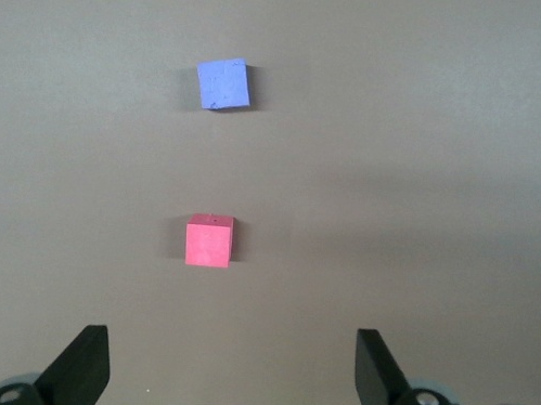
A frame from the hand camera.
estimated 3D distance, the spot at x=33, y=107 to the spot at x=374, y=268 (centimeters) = 56.0
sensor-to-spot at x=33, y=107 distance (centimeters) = 59.3
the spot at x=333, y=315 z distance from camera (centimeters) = 66.5
